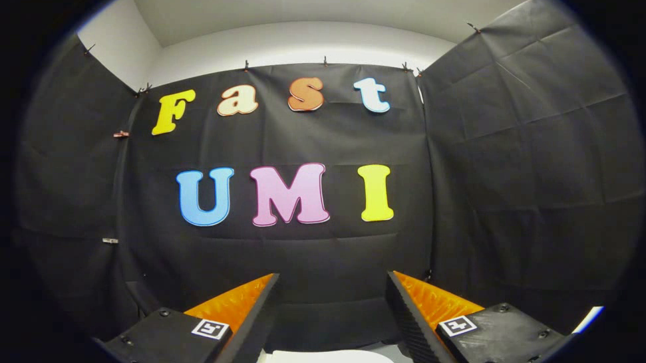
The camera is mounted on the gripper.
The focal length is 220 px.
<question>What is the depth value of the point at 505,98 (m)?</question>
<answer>~0.622 metres</answer>
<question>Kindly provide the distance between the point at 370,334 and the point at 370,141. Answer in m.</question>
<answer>~1.136 metres</answer>
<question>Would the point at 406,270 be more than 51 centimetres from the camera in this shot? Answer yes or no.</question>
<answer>Yes</answer>
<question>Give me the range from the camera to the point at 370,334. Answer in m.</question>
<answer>~0.813 metres</answer>
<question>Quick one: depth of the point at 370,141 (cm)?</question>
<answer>~106.2 centimetres</answer>
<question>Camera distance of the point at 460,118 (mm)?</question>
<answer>~900 millimetres</answer>
